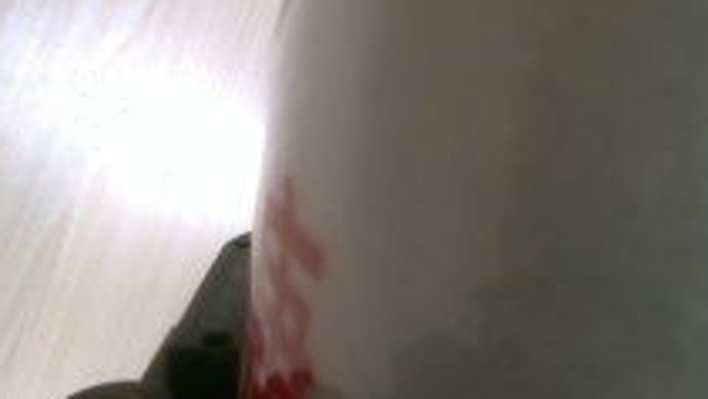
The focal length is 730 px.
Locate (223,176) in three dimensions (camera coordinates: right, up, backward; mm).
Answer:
(-77, 13, -437)

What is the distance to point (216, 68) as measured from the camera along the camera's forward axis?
381 mm

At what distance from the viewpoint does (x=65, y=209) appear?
28.3 cm

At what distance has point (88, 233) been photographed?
0.306 metres

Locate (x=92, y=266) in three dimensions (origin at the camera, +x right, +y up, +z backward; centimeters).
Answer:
(-11.2, -2.9, -31.6)

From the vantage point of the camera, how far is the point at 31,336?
286mm

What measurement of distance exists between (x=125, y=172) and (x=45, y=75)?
8.1cm

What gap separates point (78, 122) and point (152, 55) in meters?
0.054

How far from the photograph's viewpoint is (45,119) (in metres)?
0.254

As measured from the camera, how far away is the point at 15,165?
0.805 feet

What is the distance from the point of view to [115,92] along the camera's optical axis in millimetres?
293

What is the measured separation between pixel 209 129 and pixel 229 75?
3.2 cm

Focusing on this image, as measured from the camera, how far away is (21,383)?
0.949ft

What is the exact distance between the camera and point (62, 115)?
0.262 m

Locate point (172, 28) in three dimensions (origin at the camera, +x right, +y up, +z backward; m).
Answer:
(-0.078, 0.074, -0.324)
